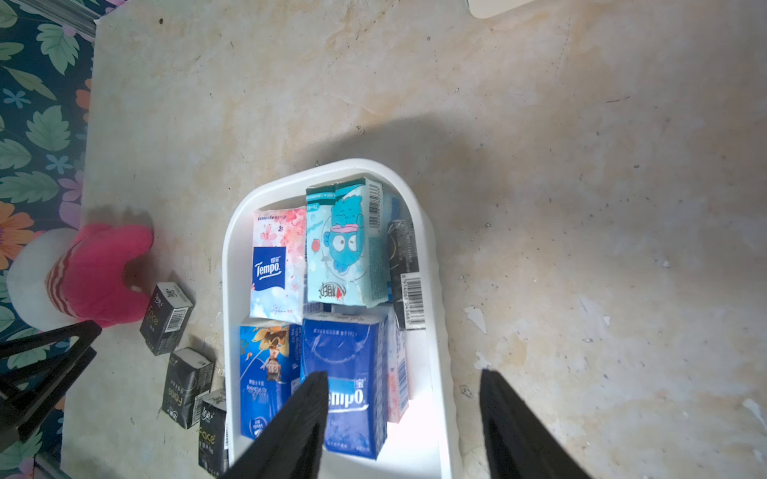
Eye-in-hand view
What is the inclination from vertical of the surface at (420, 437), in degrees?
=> About 88 deg.
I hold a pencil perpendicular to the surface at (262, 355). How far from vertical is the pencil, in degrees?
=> About 2 deg.
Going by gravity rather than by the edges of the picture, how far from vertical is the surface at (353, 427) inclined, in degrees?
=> About 79 deg.
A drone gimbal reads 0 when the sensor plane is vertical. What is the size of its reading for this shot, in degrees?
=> About 65 deg.
